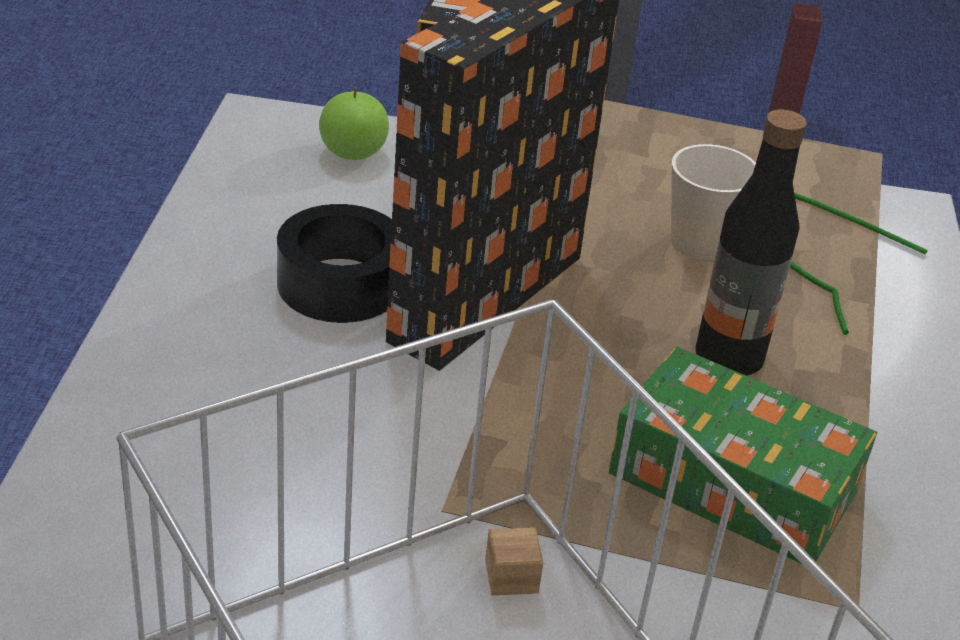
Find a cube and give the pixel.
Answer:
(513, 561)

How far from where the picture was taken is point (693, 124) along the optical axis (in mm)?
1539

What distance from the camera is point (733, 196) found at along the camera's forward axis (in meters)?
1.284

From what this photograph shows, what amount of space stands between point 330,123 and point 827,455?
0.604 meters

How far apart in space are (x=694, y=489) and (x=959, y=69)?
2.839m

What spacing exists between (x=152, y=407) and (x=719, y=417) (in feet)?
1.437

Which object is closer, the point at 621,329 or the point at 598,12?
the point at 598,12

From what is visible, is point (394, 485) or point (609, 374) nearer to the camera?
point (394, 485)

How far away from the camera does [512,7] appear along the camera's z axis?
109.2 centimetres

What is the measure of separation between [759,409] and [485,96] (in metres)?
0.311

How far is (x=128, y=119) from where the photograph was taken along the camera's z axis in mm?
3082

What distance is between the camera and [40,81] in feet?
10.429

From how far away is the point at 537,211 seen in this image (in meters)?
1.206

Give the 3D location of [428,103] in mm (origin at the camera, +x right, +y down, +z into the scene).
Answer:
(-38, -158, 1045)

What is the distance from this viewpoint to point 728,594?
101.5 centimetres

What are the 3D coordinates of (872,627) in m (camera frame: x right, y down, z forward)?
(0.207, 0.162, 0.753)

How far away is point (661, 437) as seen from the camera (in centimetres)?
105.2

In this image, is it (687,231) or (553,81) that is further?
(687,231)

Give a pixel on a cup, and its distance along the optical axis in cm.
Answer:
(703,203), 129.1 cm
